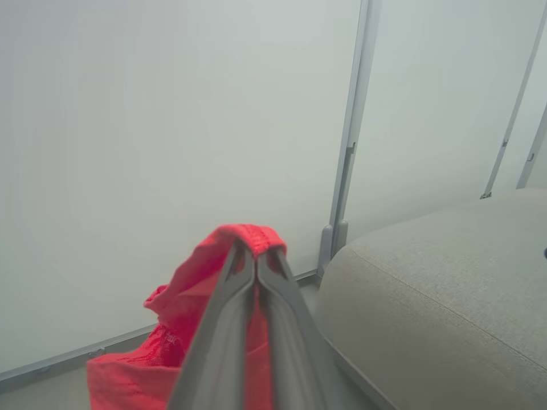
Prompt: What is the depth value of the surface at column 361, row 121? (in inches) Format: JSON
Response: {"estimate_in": 33.5}

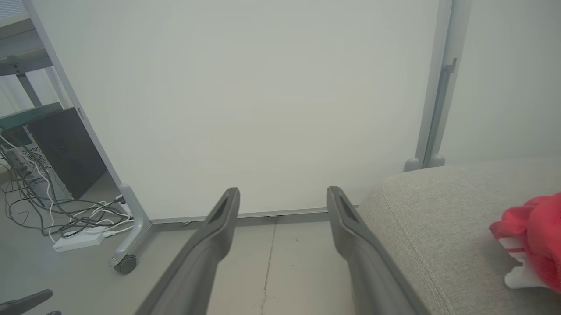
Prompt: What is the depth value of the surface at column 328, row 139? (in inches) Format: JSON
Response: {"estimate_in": 24.9}

